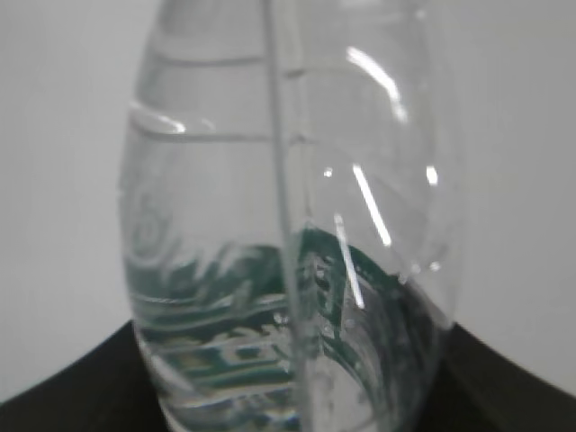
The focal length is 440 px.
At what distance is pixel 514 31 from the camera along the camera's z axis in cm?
26.0

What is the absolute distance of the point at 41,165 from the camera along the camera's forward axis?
0.320 metres

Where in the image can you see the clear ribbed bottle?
(288, 225)

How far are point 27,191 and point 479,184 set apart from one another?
307mm

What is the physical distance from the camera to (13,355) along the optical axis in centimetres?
32.2

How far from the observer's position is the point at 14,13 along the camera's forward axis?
325mm

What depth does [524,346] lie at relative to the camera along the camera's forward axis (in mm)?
251

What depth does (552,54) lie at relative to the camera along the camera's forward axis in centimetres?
25.5

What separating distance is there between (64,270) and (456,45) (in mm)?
303

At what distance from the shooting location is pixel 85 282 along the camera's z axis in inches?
12.53

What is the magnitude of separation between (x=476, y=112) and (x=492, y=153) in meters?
0.026

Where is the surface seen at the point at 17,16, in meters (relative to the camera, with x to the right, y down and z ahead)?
(-0.199, -0.134, 0.324)

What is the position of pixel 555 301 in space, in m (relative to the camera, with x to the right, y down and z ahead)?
(0.150, 0.058, 0.252)

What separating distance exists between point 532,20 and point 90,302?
1.113 feet

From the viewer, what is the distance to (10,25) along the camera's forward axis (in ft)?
1.065
